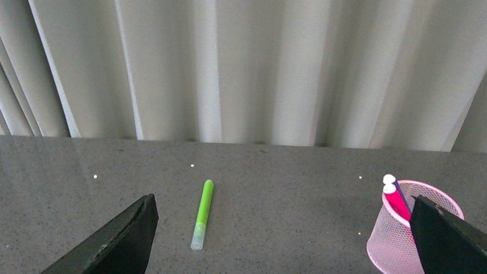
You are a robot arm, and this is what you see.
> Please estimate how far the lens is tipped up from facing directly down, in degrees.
59°
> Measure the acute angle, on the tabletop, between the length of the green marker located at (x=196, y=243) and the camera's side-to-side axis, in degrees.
87°
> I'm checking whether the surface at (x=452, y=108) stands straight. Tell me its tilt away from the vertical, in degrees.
4°
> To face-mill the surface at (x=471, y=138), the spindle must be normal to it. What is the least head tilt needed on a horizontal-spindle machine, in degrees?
1°
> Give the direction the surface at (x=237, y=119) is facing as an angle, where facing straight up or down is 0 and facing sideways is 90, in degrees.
87°
